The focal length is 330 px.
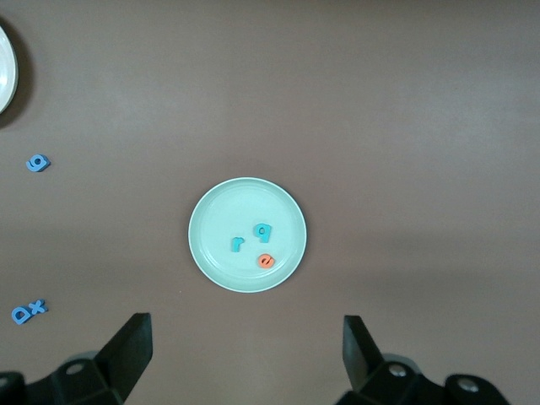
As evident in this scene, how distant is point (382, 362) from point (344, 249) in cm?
47.2

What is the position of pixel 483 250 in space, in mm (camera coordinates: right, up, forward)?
(372, -82, 571)

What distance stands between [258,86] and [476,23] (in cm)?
36.4

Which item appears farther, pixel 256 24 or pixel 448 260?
pixel 448 260

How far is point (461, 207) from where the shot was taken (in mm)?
561

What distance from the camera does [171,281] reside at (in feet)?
1.935

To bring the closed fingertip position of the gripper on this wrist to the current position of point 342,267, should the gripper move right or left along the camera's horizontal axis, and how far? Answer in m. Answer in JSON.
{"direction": "right", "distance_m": 0.137}

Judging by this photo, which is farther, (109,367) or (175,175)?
(175,175)

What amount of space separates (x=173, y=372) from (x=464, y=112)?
69.8cm

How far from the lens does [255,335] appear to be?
602 mm

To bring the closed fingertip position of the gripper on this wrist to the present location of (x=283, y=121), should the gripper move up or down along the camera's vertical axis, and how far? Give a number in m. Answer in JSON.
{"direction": "up", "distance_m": 0.198}

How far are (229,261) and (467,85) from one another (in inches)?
19.56

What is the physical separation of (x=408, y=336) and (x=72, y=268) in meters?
0.626

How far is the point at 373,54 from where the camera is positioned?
52.9 cm

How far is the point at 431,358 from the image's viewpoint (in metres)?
0.600

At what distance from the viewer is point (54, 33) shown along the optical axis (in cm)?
53.2

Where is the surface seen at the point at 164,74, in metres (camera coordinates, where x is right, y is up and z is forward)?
(-0.178, 0.214, 0.538)

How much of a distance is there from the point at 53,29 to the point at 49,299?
0.470 meters

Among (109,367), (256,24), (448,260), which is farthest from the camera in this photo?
(448,260)

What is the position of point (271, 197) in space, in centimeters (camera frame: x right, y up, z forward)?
(-0.2, 1.2, 55.8)

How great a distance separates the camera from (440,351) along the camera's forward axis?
23.56 inches

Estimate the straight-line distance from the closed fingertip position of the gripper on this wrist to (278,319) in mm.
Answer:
459

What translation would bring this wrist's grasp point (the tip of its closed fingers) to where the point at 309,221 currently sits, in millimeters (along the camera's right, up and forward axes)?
(75, 29, 406)

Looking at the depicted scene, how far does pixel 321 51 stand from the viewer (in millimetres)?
529

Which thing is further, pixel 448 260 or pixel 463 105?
pixel 448 260

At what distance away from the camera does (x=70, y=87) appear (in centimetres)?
54.4

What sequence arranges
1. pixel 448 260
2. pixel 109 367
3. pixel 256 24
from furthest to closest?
1. pixel 448 260
2. pixel 256 24
3. pixel 109 367
